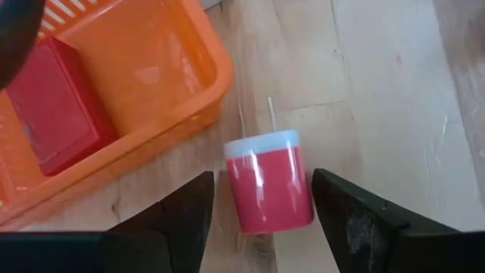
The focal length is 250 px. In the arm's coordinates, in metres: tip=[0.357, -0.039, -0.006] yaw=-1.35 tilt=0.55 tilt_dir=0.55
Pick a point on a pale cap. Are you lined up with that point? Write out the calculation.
Pale cap: pixel (263, 144)
Where the gripper would land: (266, 181)
Offset right in the image ≈ 0.002 m
Offset up in the image ≈ 0.014 m
Image right, in the arm's axes = (cos(yaw), sin(yaw)) = (cos(-1.35), sin(-1.35)) = (0.219, -0.976)
Image up, in the arm's axes = (-sin(yaw), cos(yaw)) = (0.976, 0.219)
Move = offset right · image right + offset up · image up = 0.002 · (0.219, -0.976) + 0.014 · (0.976, 0.219) = (0.014, 0.001) m
Target = tip + move = (0.357, -0.039) + (0.014, 0.001) = (0.371, -0.038) m
Distance to move = √(0.014² + 0.001²) = 0.014 m
Lined up (within 0.02 m)? 0.014 < 0.02, so yes
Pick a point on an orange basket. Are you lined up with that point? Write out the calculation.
Orange basket: pixel (163, 56)
Where the gripper would land: (266, 181)
Offset right in the image ≈ -0.052 m
Offset up in the image ≈ 0.065 m
Image right, in the arm's axes = (cos(yaw), sin(yaw)) = (cos(-1.35), sin(-1.35)) = (0.219, -0.976)
Image up, in the arm's axes = (-sin(yaw), cos(yaw)) = (0.976, 0.219)
Move = offset right · image right + offset up · image up = -0.052 · (0.219, -0.976) + 0.065 · (0.976, 0.219) = (0.052, 0.065) m
Target = tip + move = (0.357, -0.039) + (0.052, 0.065) = (0.409, 0.026) m
Distance to move = √(0.052² + 0.065²) = 0.083 m
Lined up (within 0.02 m)? 0.083 ≥ 0.02, so no
